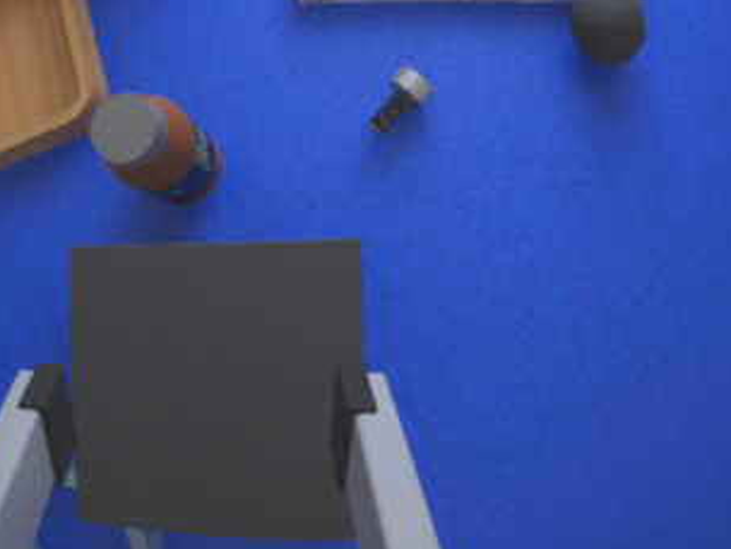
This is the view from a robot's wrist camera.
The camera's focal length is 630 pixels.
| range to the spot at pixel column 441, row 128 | 32.8 cm |
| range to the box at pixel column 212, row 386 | 24.1 cm |
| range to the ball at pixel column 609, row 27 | 28.9 cm |
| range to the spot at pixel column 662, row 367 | 32.8 cm |
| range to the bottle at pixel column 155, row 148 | 24.3 cm |
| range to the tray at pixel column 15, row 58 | 32.4 cm |
